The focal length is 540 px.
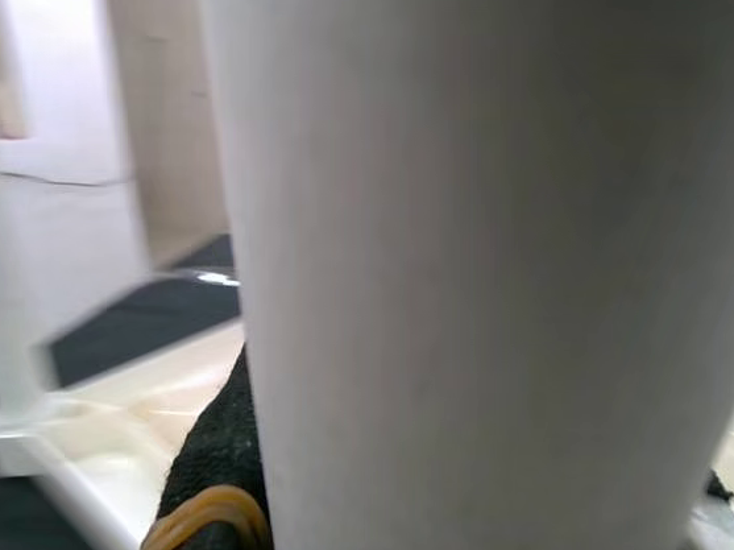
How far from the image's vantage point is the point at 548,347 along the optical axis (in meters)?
0.049

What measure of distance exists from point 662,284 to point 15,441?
1.324ft

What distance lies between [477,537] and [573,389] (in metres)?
0.022

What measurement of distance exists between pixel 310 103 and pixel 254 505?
49mm

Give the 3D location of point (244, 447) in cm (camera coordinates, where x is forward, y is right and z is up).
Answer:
(6.8, -1.6, -2.2)

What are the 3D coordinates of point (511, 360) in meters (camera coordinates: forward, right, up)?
(0.050, 0.014, -0.008)

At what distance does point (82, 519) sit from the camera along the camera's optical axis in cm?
31.2

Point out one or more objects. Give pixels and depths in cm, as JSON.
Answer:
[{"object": "leg", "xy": [492, 269], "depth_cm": 4.7}]

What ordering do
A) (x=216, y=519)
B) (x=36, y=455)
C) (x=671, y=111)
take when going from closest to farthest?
(x=671, y=111) < (x=216, y=519) < (x=36, y=455)

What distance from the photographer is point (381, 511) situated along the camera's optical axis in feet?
0.201

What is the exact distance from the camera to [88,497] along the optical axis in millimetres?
307

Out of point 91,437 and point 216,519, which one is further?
point 91,437

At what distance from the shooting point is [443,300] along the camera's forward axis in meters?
0.049

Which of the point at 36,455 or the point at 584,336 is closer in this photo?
the point at 584,336

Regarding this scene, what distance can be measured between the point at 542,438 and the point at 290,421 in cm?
2.8

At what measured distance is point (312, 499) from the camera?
64 mm

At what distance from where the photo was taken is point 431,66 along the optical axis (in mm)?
42

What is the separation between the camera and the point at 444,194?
46mm
